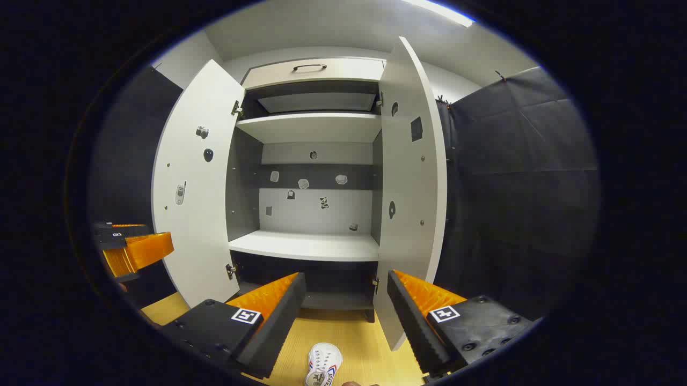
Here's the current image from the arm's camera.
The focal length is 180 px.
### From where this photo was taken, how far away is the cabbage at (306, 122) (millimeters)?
can't see any cabbage

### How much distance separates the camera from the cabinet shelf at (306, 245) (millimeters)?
506 mm

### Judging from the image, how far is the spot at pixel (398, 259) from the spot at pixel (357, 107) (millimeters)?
689 mm

